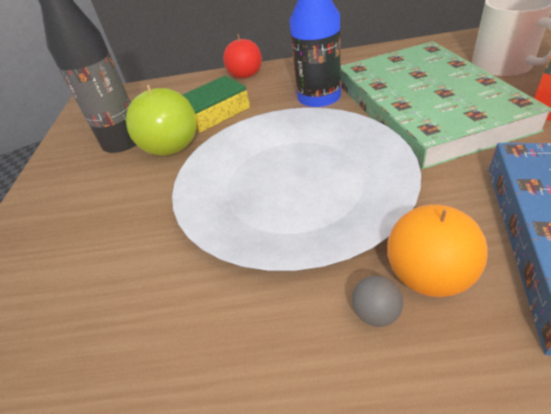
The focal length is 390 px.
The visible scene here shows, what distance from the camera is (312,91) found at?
0.515 meters

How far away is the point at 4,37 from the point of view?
2091mm

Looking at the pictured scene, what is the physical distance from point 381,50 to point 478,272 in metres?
0.472

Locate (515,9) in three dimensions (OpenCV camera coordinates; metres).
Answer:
(0.329, -0.271, 0.528)

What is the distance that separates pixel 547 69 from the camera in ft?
1.355

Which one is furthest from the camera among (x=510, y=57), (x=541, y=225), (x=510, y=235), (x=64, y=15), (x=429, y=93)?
(x=510, y=57)

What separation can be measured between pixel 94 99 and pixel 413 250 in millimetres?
398

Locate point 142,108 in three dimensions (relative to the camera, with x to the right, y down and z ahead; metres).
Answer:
(-0.152, -0.112, 0.439)

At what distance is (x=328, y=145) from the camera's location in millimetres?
454

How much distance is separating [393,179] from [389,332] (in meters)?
0.159

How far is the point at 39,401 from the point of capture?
283 millimetres

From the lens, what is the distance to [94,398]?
0.279 metres

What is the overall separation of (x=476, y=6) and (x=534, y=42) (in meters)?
0.466

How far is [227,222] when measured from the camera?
1.245ft

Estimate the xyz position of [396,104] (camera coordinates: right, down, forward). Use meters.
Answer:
(0.143, -0.121, 0.455)

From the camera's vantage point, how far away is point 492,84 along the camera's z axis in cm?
45.9

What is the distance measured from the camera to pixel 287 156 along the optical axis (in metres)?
0.450

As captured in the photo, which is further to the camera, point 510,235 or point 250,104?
point 250,104

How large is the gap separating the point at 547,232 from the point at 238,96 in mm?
389

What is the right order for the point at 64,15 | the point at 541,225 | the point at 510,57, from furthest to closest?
the point at 510,57 → the point at 64,15 → the point at 541,225

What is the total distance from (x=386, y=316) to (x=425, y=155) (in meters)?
0.198

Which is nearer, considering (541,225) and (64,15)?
(541,225)
